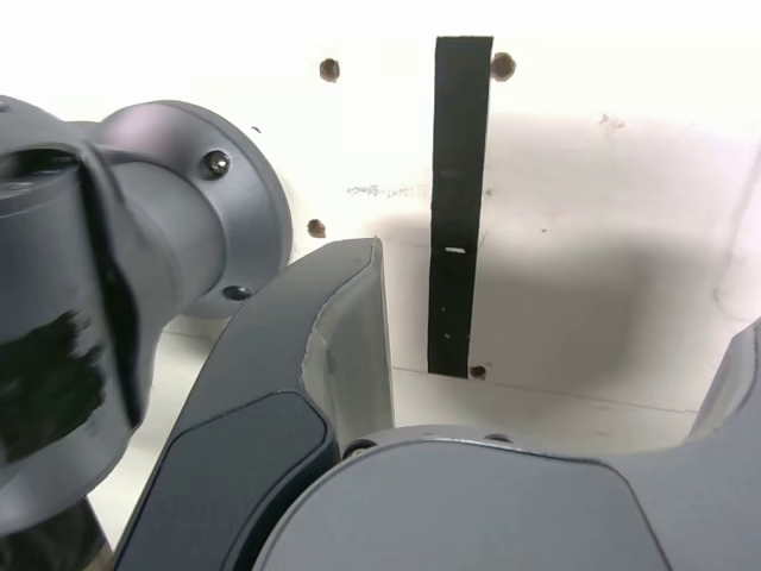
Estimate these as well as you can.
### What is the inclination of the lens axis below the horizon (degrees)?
58 degrees.

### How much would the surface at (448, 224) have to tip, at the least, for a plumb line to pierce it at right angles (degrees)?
0 degrees.

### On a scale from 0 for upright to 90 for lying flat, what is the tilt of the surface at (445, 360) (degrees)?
90 degrees.

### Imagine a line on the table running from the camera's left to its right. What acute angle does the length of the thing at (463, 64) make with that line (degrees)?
89 degrees.

